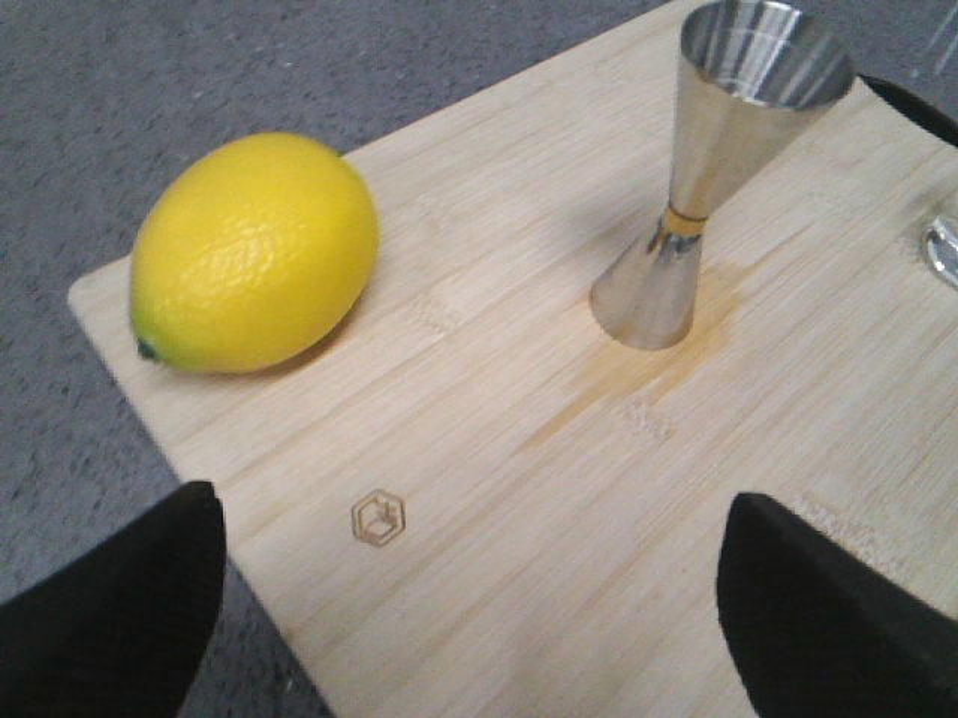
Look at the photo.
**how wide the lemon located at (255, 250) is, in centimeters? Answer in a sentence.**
To fit around the lemon located at (255, 250), the fingers should spread 7.2 cm.

